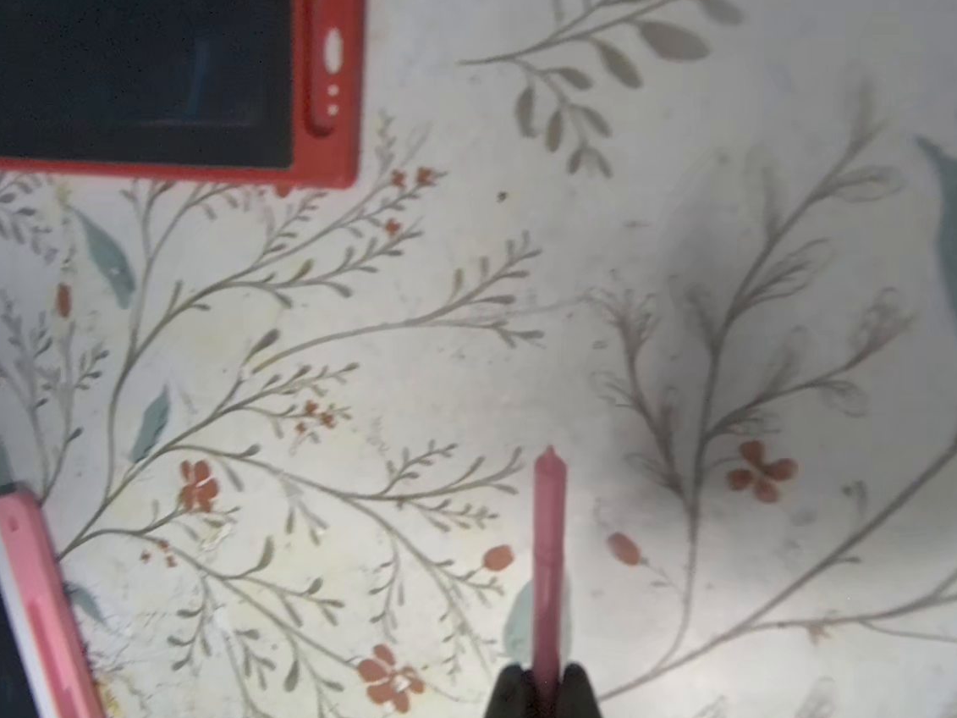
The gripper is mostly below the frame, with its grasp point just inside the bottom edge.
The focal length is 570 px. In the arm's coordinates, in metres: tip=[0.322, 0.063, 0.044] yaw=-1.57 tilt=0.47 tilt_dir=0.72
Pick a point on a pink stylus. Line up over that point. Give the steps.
Pink stylus: at (543, 664)
Going straight down, the gripper lands at: (604, 596)
Gap right in the picture: about 0.000 m
Gap up in the picture: about 0.009 m, after correcting for the viewing angle (in raw pixels, the point is below the landing spot)
Picture right, in the arm's axes = (cos(yaw), sin(yaw)) = (cos(-1.57), sin(-1.57)) = (0.001, -1.000)
Picture up, in the arm's axes = (-sin(yaw), cos(yaw)) = (1.000, 0.001)
Move = gap right * picture right + gap up * picture up = 0.000 * (0.001, -1.000) + 0.009 * (1.000, 0.001) = (0.009, 0.000) m
Goal = tip + move = (0.322, 0.063) + (0.009, 0.000) = (0.331, 0.063) m
Distance to move = sqrt(0.009^2 + 0.000^2) = 0.009 m
Lined up before the move (within 0.02 m)? 0.009 < 0.02, so yes
